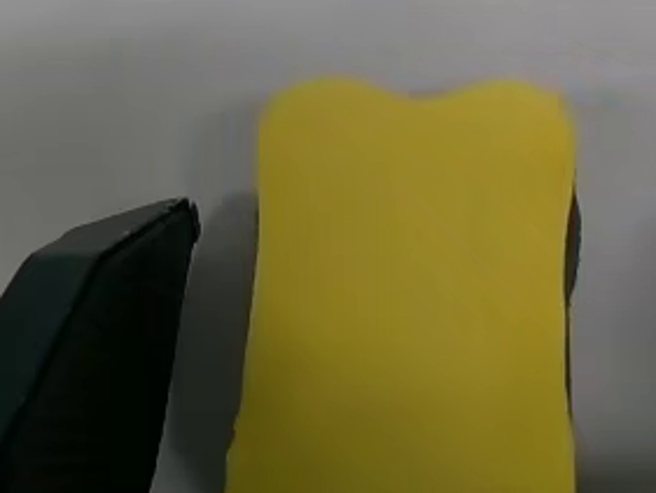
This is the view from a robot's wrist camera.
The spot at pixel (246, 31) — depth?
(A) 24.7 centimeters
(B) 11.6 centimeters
(B)
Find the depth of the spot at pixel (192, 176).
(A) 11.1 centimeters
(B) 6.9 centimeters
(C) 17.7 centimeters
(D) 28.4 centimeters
(A)
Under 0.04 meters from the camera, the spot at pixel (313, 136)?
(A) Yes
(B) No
(B)
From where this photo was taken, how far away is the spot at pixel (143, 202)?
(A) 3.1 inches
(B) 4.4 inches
(B)
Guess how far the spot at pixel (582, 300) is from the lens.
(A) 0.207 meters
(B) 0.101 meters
(B)
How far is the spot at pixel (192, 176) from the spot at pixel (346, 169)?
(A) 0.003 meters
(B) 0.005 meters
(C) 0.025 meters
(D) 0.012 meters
(C)
